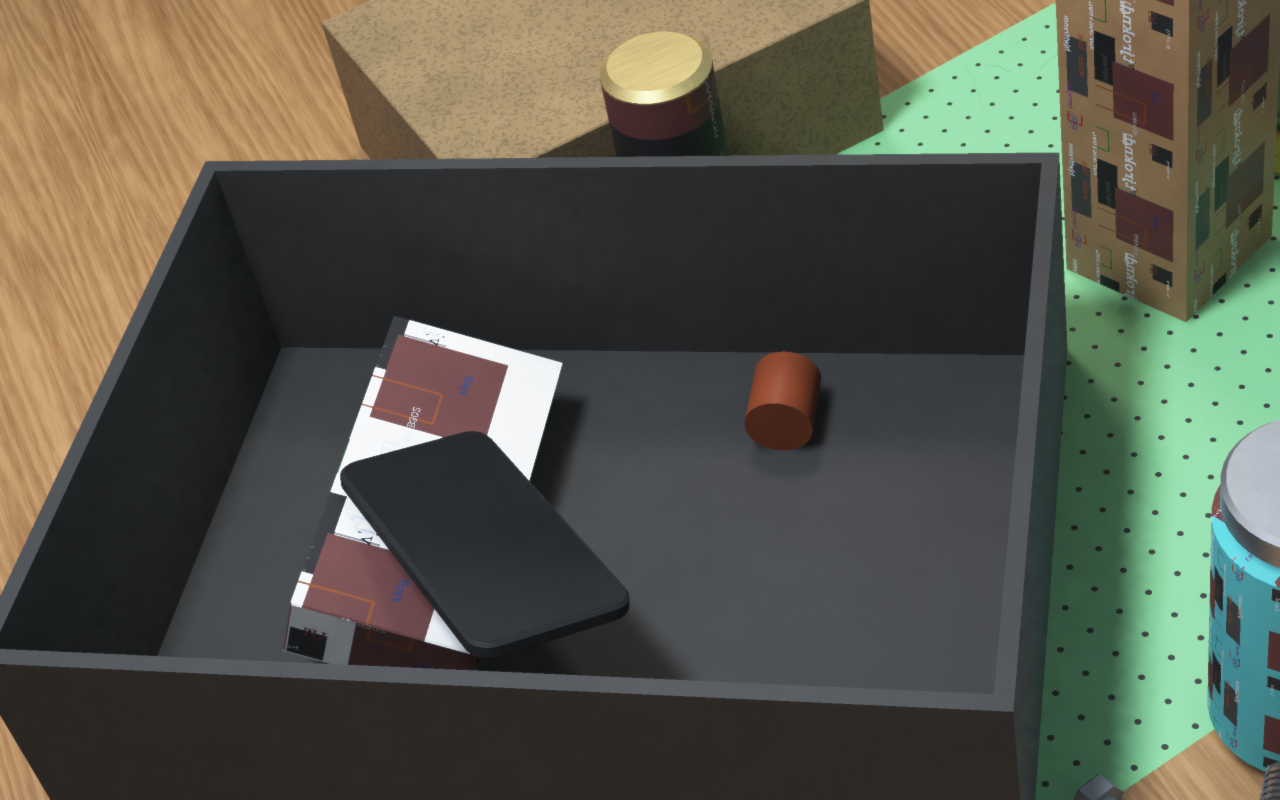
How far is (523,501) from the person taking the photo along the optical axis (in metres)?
0.971

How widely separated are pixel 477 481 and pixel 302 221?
0.612ft

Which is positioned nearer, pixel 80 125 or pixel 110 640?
pixel 110 640

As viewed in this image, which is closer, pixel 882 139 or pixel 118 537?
pixel 118 537

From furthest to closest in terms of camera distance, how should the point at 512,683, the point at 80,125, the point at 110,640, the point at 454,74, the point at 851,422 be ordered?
the point at 80,125 > the point at 454,74 > the point at 851,422 > the point at 110,640 > the point at 512,683

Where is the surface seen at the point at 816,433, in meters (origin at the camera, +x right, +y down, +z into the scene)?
(0.082, 0.016, 1.058)

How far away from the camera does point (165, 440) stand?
1.032 metres

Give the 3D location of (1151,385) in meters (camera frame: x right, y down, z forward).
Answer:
(0.235, -0.007, 1.049)

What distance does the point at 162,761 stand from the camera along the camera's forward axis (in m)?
0.910

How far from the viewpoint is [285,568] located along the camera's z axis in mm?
1053

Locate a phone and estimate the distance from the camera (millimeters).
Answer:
(483,544), 944 millimeters

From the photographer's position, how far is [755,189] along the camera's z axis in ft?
3.371

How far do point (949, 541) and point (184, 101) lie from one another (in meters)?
0.572

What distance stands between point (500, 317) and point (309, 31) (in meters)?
0.330

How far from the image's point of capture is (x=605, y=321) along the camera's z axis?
1.106 metres

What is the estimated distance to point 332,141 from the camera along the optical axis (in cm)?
128.1

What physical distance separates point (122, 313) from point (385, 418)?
245 millimetres

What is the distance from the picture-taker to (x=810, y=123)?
1179 mm
